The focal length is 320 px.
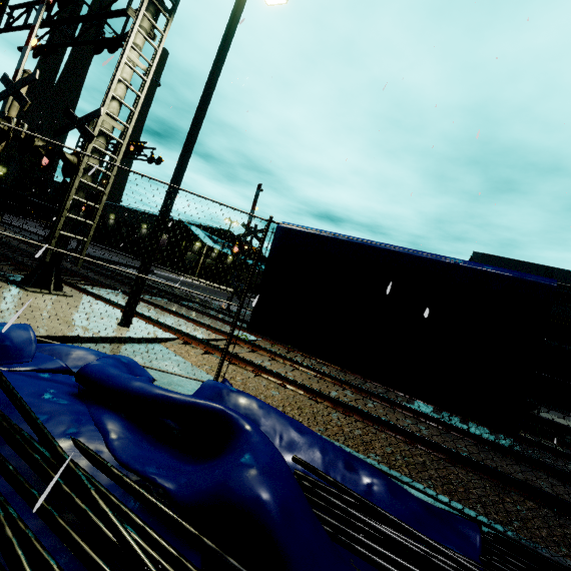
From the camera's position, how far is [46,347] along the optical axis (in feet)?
16.0

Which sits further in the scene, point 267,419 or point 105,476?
point 267,419

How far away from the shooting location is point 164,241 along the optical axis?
55936 millimetres

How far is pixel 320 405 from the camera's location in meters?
6.34

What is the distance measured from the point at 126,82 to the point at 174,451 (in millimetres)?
9245

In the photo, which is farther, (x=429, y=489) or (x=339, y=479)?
(x=429, y=489)

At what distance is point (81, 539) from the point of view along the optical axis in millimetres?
2095

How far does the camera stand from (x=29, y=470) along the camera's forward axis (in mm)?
2638

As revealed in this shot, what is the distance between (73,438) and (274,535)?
202 centimetres

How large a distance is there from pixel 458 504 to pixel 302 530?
3.28 metres

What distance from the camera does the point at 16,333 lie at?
14.5 feet

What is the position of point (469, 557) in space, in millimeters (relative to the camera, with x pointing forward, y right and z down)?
(3116, 1770, 2612)

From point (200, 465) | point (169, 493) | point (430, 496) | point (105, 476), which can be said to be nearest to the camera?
point (169, 493)

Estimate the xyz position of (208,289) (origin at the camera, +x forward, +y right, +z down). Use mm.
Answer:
(37399, -8824, 368)

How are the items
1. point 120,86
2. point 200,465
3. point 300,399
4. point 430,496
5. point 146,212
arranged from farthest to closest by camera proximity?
point 146,212, point 120,86, point 300,399, point 430,496, point 200,465

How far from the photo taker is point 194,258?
57.0 metres

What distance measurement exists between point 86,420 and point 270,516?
2.13 m

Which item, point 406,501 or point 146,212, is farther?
point 146,212

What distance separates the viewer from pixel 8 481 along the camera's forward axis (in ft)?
7.89

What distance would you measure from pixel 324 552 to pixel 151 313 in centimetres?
919

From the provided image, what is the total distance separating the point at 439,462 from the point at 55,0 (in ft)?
50.2

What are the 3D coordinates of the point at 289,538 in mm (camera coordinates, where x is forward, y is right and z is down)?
(2312, 27, 1771)

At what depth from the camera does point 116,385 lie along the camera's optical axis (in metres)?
3.65
